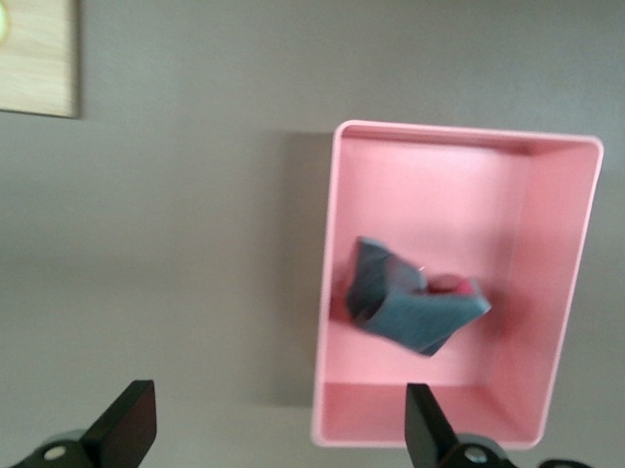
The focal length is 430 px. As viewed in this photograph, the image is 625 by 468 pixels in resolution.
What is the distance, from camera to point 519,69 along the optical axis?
1.506 feet

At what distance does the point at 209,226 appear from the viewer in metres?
0.479

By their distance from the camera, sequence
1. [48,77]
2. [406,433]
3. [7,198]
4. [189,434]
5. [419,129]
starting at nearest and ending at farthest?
[406,433] → [419,129] → [48,77] → [7,198] → [189,434]

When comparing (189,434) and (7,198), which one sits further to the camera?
(189,434)

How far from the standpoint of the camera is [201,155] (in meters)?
0.461

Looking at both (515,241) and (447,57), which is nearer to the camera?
(447,57)

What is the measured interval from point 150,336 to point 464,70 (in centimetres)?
46.7

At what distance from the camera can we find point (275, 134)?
1.510ft

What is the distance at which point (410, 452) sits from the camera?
0.139 meters

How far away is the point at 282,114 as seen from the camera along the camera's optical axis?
0.456 meters

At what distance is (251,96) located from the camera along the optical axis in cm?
45.0

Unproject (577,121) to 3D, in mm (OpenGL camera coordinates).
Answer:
(297, 127, -475)

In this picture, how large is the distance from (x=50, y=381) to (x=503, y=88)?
62.6 centimetres

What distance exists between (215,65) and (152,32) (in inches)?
2.71

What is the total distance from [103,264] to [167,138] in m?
0.161

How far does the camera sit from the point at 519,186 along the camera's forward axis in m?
0.490

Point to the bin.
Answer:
(563, 258)

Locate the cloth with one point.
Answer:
(412,308)

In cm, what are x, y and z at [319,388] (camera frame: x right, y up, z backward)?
(0.7, -16.0, -43.8)
